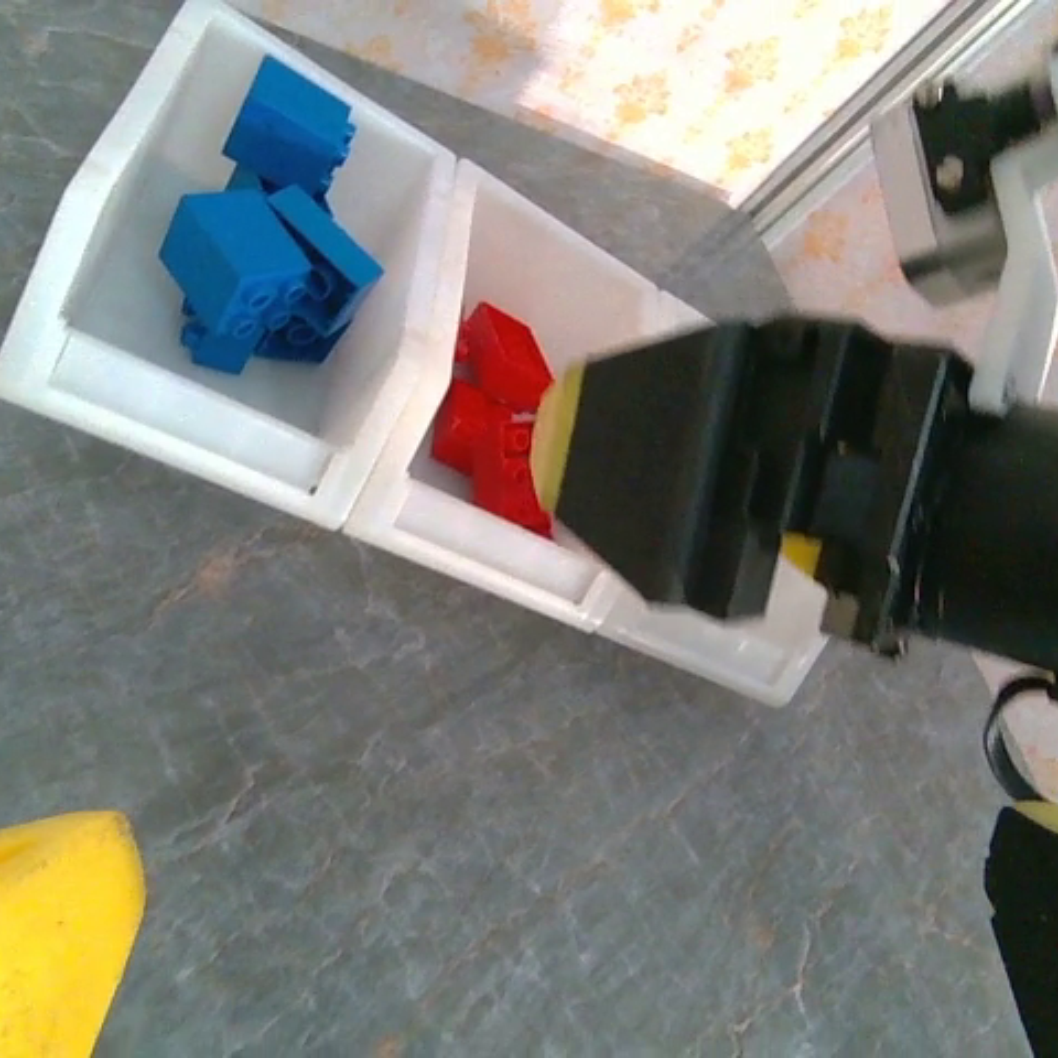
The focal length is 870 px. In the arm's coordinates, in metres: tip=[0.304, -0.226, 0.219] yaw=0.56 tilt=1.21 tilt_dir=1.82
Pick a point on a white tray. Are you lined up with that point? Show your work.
White tray: pixel (181, 408)
Where the gripper would land, going straight down: (71, 1039)
Error right in the image ≈ -0.031 m (measured parallel to the ground, though from here the point appears right of the landing spot)
Error up in the image ≈ 0.176 m
Image right, in the arm's axes = (cos(yaw), sin(yaw)) = (cos(0.56), sin(0.56)) = (0.847, 0.531)
Image up, in the arm's axes = (-sin(yaw), cos(yaw)) = (-0.531, 0.847)
Move = error right × image right + error up × image up = -0.031 × (0.847, 0.531) + 0.176 × (-0.531, 0.847) = (-0.120, 0.133) m
Target = tip + move = (0.304, -0.226) + (-0.120, 0.133) = (0.184, -0.093) m
Distance to move = √((-0.120)² + 0.133²) = 0.179 m
Lined up (within 0.02 m)? 0.179 ≥ 0.02, so no
